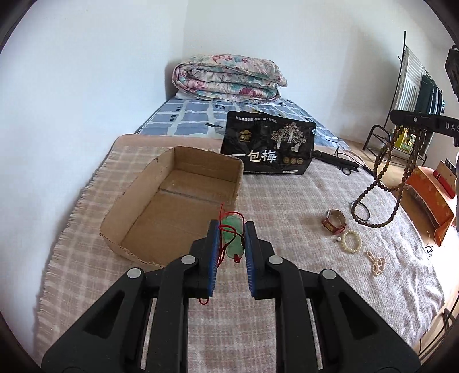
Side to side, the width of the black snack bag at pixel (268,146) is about 14.4cm.
